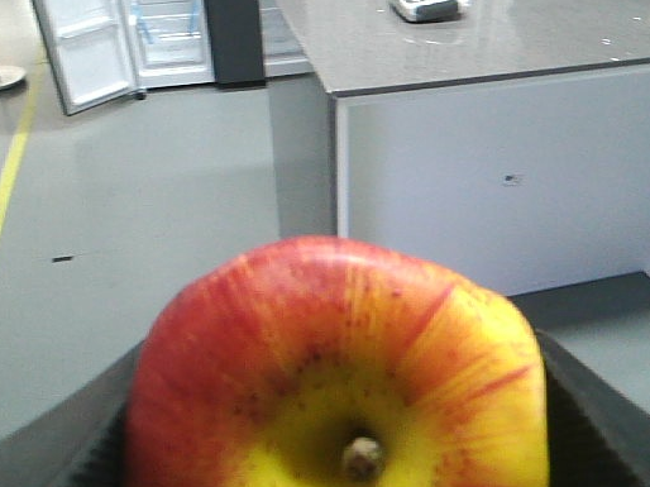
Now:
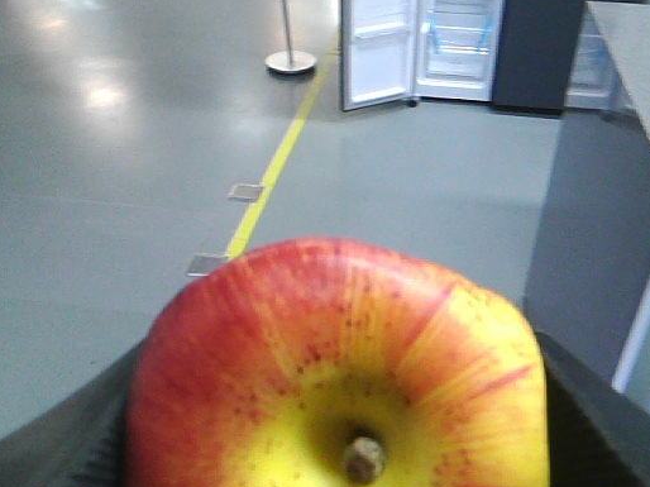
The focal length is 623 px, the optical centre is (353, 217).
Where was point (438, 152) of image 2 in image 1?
[176, 137]
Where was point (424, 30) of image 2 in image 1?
[132, 23]
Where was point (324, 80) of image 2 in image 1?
[39, 90]
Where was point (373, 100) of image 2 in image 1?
[97, 99]
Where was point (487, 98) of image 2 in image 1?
[211, 79]
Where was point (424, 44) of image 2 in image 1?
[135, 36]
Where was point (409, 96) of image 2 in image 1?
[134, 90]
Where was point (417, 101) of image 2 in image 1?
[144, 93]
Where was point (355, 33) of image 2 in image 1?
[58, 34]
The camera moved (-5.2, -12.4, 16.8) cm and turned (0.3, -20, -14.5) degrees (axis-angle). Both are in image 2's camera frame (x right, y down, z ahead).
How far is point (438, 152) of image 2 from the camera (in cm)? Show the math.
In image 1: (176, 137)
Lens distortion: small
Without the rotation = (176, 137) rotated by (-0.3, 20, 14.5) degrees = (420, 129)
Parallax in y = 129 − 152 = -23 px
Pixels from centre = 129 − 217 = -88 px
Depth = (focal length × move down − pixels from centre × move ahead) ÷ parallax = (623 × (-12.4) − (-88) × 16.8) ÷ (-23) = (-7725.2 − (-1478.4)) ÷ (-23) = -6246.8 ÷ (-23) = 271.6 cm
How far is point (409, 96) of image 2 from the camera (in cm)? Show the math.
In image 1: (134, 90)
Lens distortion: small
Without the rotation = (134, 90) rotated by (-0.3, 20, 14.5) degrees = (394, 78)
Parallax in y = 78 − 96 = -18 px
Pixels from centre = 78 − 217 = -139 px
Depth = (focal length × move down − pixels from centre × move ahead) ÷ parallax = (623 × (-12.4) − (-139) × 16.8) ÷ (-18) = (-7725.2 − (-2335.2)) ÷ (-18) = -5390 ÷ (-18) = 299.4 cm
